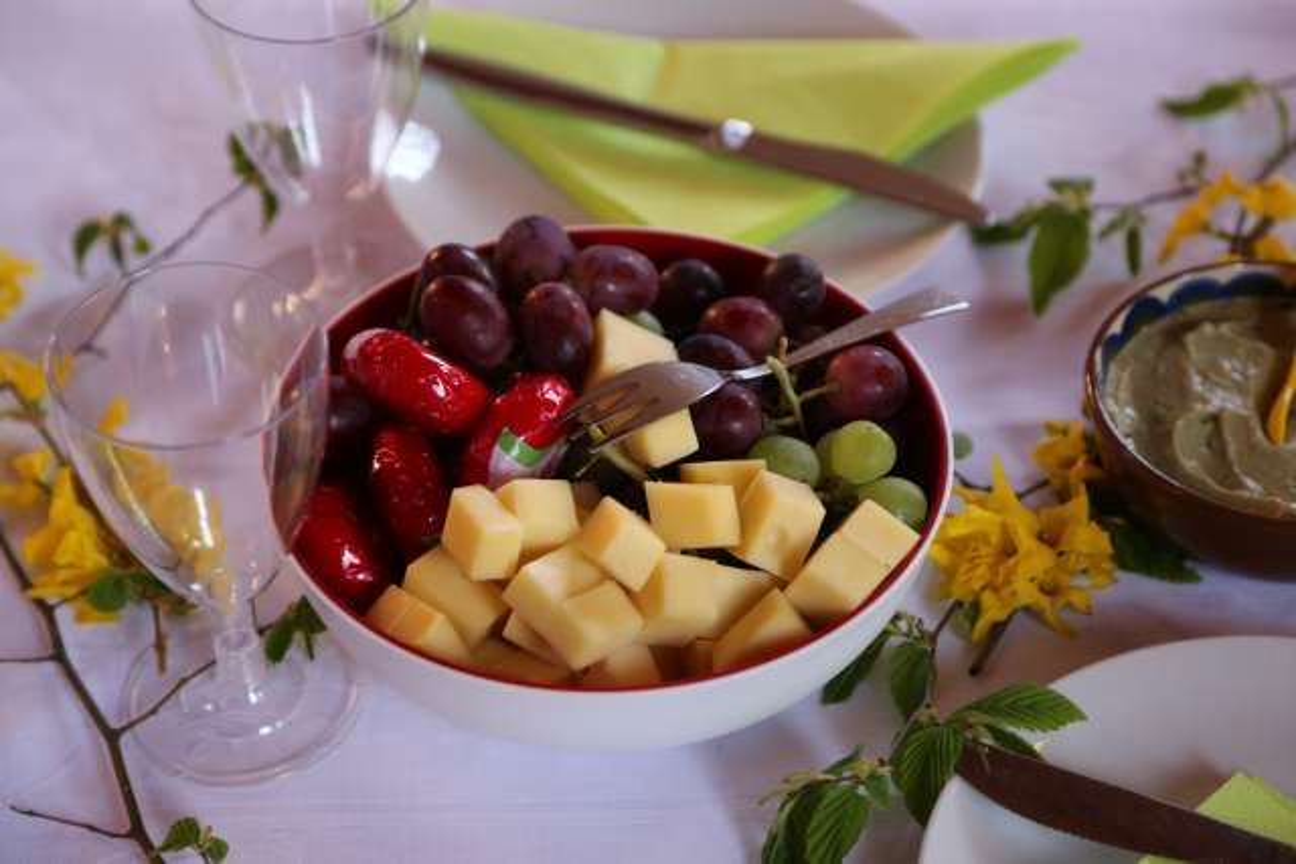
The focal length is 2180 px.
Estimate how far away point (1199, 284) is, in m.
0.669
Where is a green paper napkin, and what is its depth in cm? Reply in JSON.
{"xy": [719, 90], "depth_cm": 80.9}
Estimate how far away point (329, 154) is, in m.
0.712
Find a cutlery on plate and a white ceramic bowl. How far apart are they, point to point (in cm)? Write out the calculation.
Cutlery on plate: at (723, 138), depth ≈ 76.8 cm
White ceramic bowl: at (663, 701), depth ≈ 54.5 cm
Gap across the image ≈ 17.2 cm
Depth gap = 76.8 − 54.5 = 22.3 cm
Distance = √(gap across the image² + depth gap²) = √(17.2² + 22.3²) = 28.2 cm
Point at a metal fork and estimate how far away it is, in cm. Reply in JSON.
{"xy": [701, 381], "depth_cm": 59.3}
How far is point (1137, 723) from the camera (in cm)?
59.1
